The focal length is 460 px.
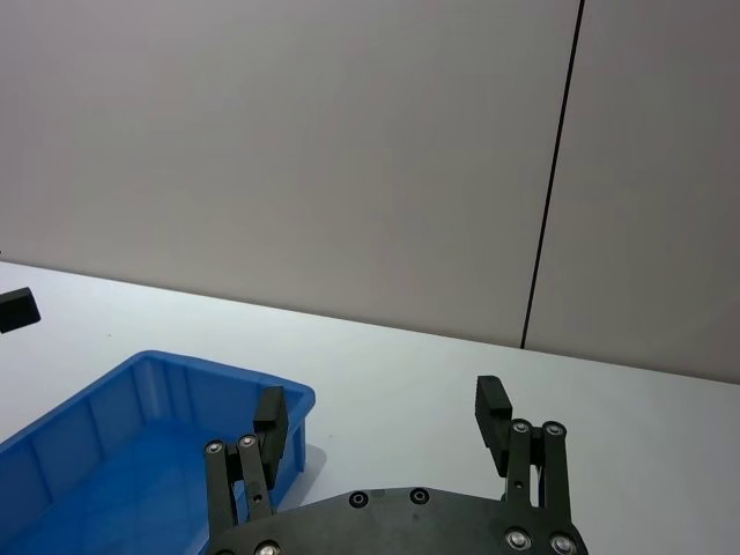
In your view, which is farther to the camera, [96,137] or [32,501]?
[96,137]

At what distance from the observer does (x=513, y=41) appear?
1.496 feet

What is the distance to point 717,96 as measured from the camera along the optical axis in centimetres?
41.9

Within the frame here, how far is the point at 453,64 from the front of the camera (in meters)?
0.481

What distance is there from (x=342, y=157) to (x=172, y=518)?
0.408 meters

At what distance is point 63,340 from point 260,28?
44.8cm

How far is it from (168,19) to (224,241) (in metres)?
0.283

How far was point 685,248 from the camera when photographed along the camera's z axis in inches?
18.62

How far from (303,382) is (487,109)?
13.98 inches

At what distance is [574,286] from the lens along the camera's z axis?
20.62 inches

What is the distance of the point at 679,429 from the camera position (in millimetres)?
437

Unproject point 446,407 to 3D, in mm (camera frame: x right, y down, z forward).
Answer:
(80, 132, 462)

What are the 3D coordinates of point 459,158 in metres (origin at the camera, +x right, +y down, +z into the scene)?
(0.103, -0.134, 0.513)

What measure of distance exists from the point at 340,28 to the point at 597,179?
1.062 feet

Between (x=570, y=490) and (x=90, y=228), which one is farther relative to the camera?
(x=90, y=228)

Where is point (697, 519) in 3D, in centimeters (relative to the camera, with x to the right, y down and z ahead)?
(25.2, 18.5, 34.6)

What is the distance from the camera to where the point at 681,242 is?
0.472 metres

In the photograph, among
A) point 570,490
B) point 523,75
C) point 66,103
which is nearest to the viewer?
point 570,490

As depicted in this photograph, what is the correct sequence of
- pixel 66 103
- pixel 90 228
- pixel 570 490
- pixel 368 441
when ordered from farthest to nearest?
pixel 90 228
pixel 66 103
pixel 368 441
pixel 570 490

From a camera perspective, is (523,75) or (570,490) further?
(523,75)

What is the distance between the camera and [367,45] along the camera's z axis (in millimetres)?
500

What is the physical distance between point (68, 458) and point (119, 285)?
40.2cm

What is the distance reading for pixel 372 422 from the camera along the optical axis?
43.9 centimetres
